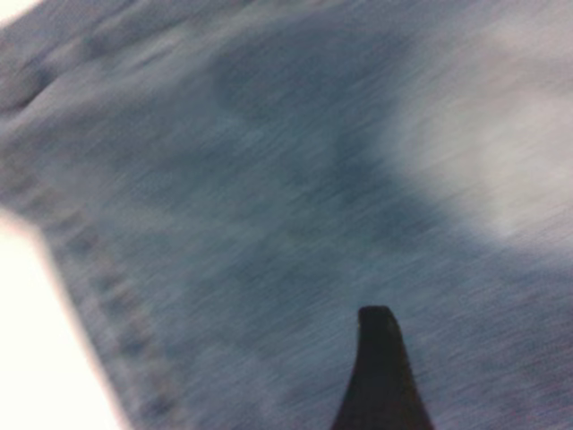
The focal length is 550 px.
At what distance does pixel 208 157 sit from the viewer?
21.1 cm

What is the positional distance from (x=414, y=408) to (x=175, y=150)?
0.153 meters

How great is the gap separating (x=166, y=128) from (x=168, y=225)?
0.038m

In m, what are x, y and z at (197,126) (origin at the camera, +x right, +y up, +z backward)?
(-0.037, 0.036, -0.211)

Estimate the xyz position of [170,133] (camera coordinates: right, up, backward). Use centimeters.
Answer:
(-4.7, 3.4, -21.2)

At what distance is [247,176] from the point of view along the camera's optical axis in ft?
0.688

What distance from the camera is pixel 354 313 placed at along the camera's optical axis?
20.1 cm

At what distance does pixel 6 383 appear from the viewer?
8.75 inches

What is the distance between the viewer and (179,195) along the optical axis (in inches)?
8.44

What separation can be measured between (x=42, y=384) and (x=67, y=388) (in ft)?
0.034

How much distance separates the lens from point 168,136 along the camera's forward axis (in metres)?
0.213

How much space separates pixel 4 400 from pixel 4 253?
6.0cm

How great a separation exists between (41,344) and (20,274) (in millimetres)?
29

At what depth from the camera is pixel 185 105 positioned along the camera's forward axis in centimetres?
21.0

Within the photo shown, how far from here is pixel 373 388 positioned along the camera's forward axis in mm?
91

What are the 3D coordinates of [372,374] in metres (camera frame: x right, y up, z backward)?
(0.014, -0.027, -0.096)

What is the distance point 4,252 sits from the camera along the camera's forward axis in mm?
219

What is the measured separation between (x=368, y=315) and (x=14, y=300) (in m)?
0.163
